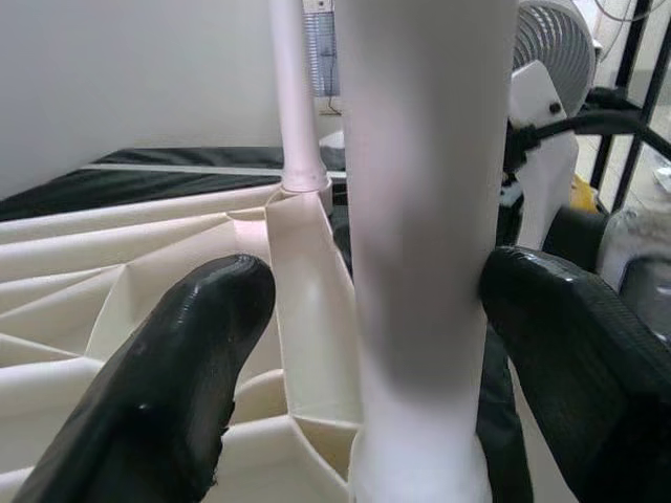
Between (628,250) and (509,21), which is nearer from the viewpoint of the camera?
(509,21)

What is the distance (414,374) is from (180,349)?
5.7 centimetres

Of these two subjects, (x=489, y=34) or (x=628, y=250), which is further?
(x=628, y=250)

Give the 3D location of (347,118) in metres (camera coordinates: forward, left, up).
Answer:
(0.092, -0.002, 0.027)

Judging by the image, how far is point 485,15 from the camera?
0.073m

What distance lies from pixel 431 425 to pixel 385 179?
61 millimetres

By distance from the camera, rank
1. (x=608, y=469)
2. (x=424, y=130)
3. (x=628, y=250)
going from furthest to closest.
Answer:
(x=628, y=250) → (x=424, y=130) → (x=608, y=469)

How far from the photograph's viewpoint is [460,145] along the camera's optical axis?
0.085 meters

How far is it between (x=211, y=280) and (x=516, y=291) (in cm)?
5.8

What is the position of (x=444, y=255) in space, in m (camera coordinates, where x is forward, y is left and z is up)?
(0.090, -0.022, -0.002)

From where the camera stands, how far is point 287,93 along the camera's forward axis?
438 millimetres

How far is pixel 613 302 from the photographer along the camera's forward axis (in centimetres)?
6.7

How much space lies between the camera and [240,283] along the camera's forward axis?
85 millimetres

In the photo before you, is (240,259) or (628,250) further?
(628,250)

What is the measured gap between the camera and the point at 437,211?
0.280 ft

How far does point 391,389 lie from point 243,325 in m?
0.041

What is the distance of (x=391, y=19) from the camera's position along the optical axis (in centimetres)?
7.4

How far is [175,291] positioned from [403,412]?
62mm

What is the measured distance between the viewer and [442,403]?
3.97 inches

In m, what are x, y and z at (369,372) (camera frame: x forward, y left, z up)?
(0.106, -0.008, -0.031)

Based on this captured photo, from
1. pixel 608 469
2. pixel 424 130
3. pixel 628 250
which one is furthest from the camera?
pixel 628 250

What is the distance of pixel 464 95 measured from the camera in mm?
82

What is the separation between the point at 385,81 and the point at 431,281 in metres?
0.042
